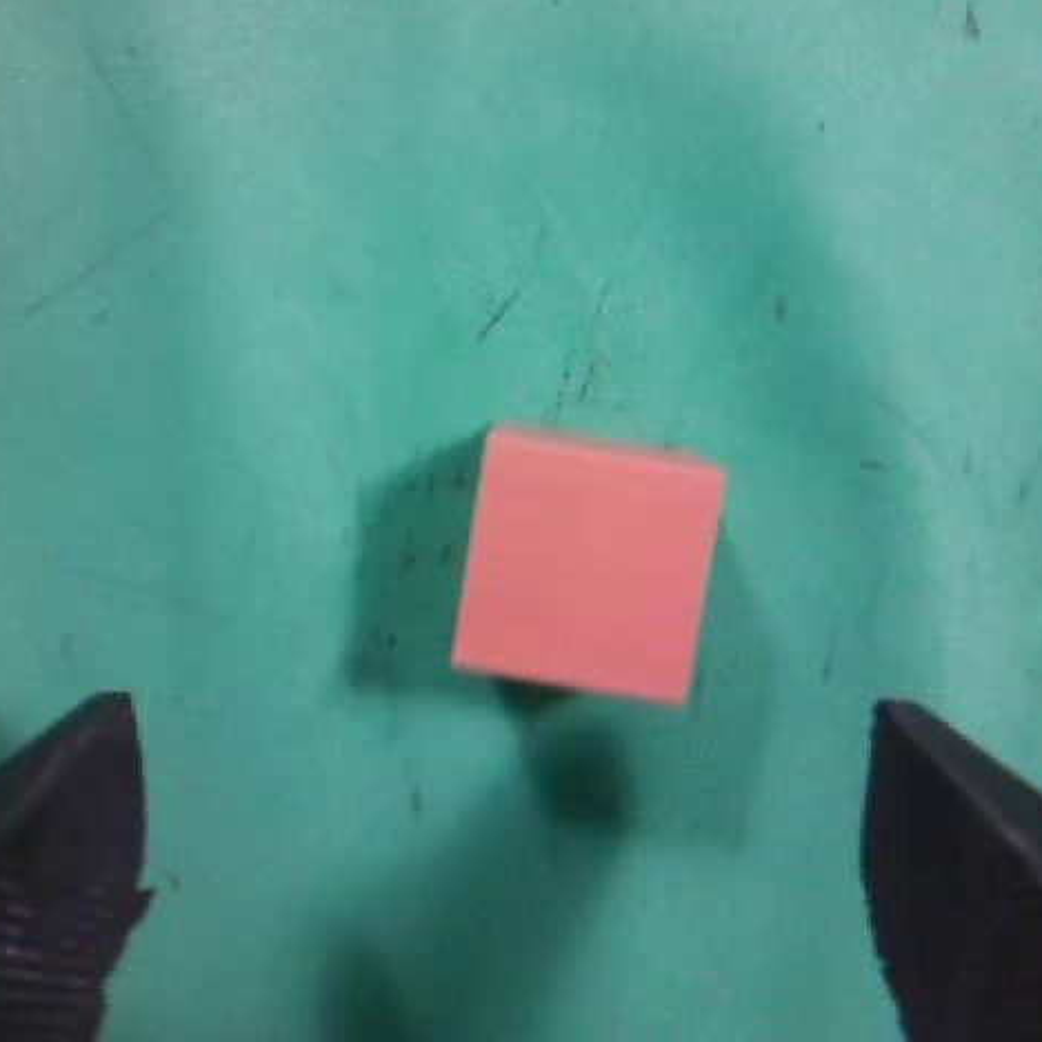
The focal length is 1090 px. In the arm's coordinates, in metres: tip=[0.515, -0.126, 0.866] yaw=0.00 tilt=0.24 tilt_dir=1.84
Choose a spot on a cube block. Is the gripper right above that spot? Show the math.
Cube block: pixel (592, 558)
Where the gripper would land: (505, 637)
Gap right in the image ≈ 0.011 m
Gap up in the image ≈ 0.011 m
Image right, in the arm's axes = (cos(yaw), sin(yaw)) = (cos(0.00), sin(0.00)) = (1.000, 0.000)
Image up, in the arm's axes = (-sin(yaw), cos(yaw)) = (0.000, 1.000)
Move = gap right × image right + gap up × image up = 0.011 × (1.000, 0.000) + 0.011 × (0.000, 1.000) = (0.011, 0.011) m
New position = tip + move = (0.515, -0.126) + (0.011, 0.011) = (0.526, -0.115) m
Distance to move = √(0.011² + 0.011²) = 0.016 m
Lined up (within 0.02 m)? 0.016 < 0.02, so yes
